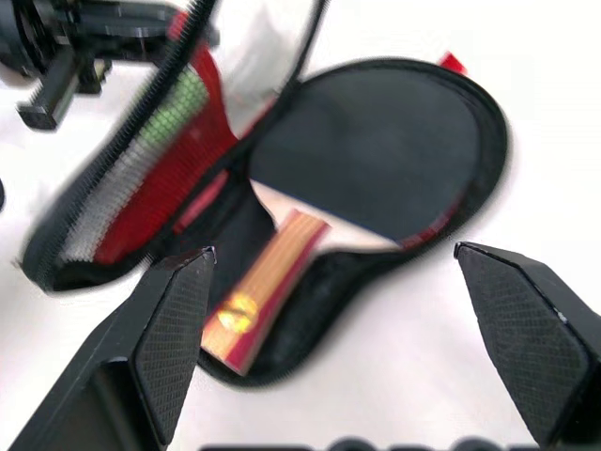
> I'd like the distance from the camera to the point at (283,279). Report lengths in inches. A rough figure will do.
9 inches
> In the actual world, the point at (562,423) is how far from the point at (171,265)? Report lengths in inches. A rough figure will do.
3 inches
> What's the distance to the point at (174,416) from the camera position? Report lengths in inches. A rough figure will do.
3 inches
